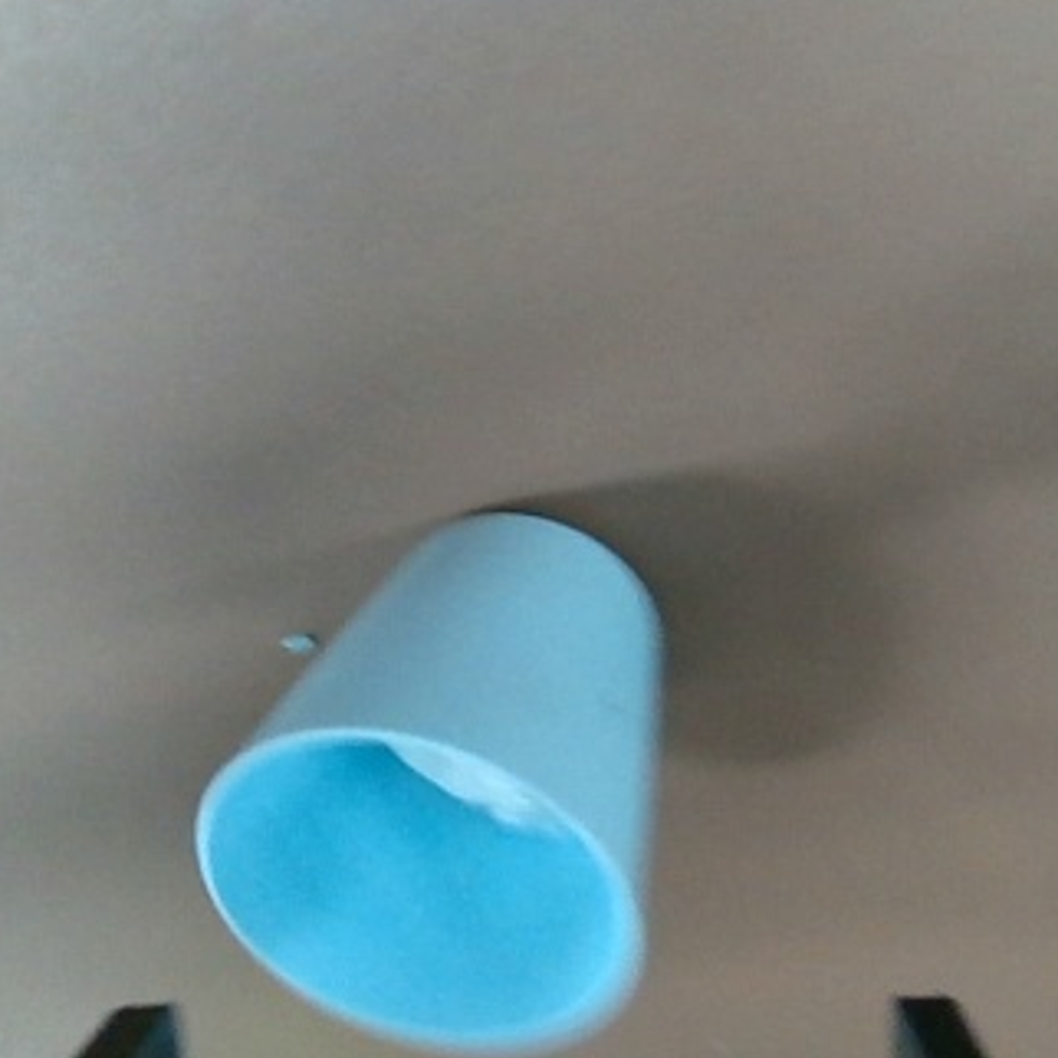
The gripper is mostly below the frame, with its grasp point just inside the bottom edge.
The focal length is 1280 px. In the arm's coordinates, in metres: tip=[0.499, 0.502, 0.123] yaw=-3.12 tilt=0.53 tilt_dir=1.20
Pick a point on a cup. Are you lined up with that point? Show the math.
Cup: at (428, 832)
Spot straight below the gripper: (612, 800)
Gap right in the image ≈ -0.046 m
Gap up in the image ≈ -0.049 m
Image right, in the arm's axes = (cos(yaw), sin(yaw)) = (cos(-3.12), sin(-3.12)) = (-1.000, -0.022)
Image up, in the arm's axes = (-sin(yaw), cos(yaw)) = (0.022, -1.000)
Move = gap right × image right + gap up × image up = -0.046 × (-1.000, -0.022) + (-0.049) × (0.022, -1.000) = (0.045, 0.050) m
Goal = tip + move = (0.499, 0.502) + (0.045, 0.050) = (0.544, 0.552) m
Length of the move = √(0.045² + 0.050²) = 0.067 m
Lined up (within 0.02 m)? 0.067 ≥ 0.02, so no
